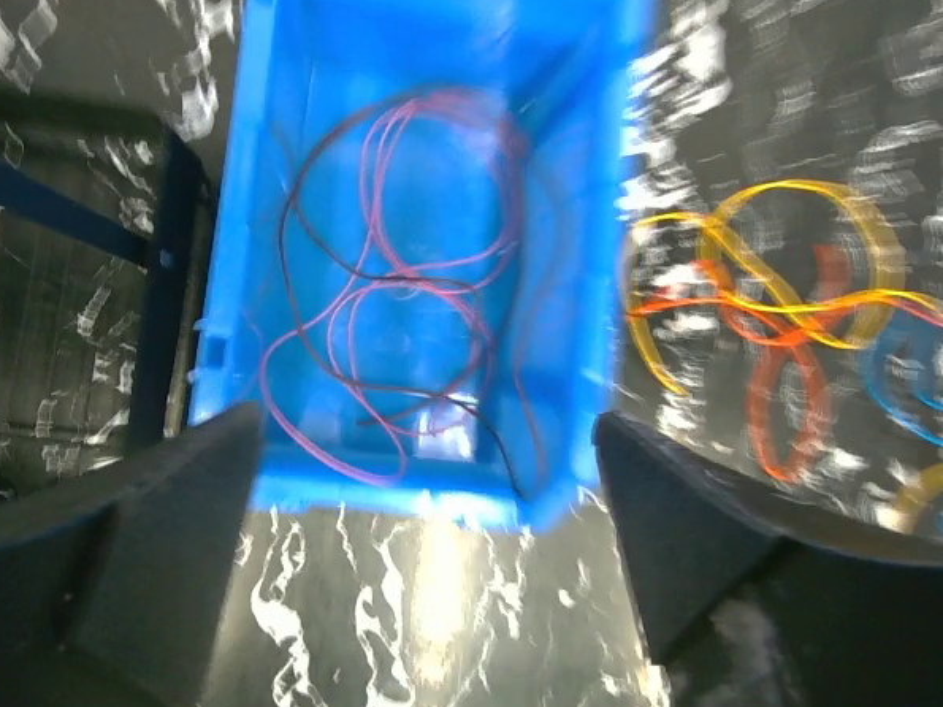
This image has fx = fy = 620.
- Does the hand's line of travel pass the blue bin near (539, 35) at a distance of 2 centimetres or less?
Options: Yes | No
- No
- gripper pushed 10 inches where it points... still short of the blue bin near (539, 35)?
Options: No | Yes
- No
